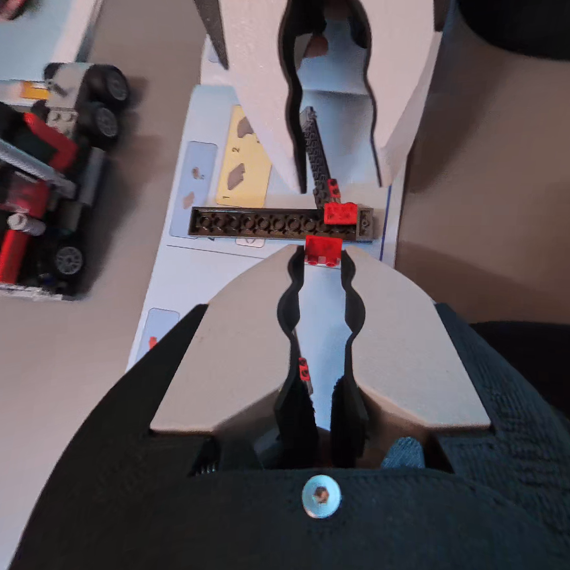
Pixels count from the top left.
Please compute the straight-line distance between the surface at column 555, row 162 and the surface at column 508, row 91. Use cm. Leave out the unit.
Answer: 4.7
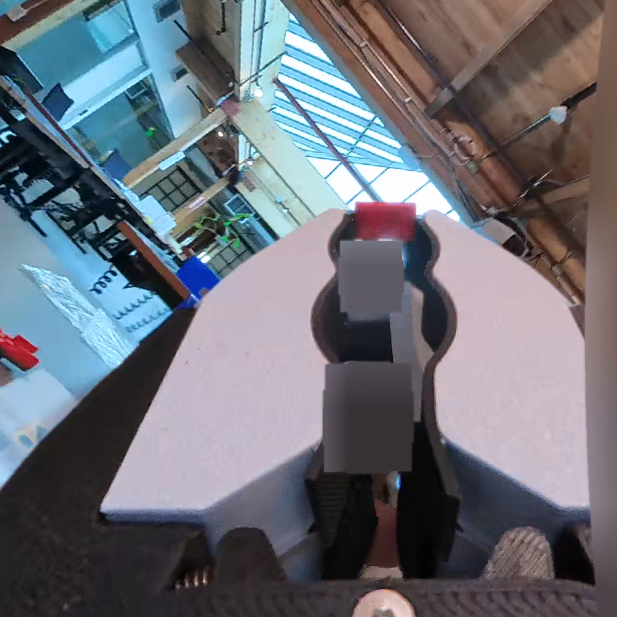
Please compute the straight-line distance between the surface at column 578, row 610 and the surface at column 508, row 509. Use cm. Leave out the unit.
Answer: 1.6
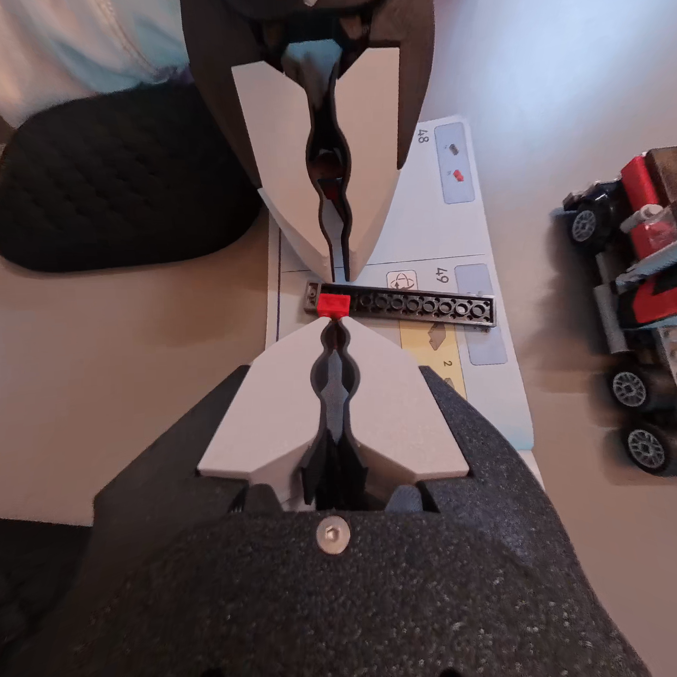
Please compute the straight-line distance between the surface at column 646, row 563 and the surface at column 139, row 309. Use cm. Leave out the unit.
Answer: 27.4
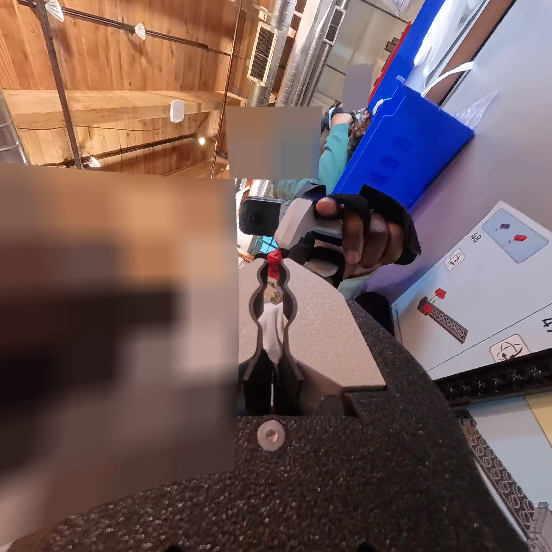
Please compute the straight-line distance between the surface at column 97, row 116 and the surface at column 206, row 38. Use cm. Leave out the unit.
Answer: 239.8
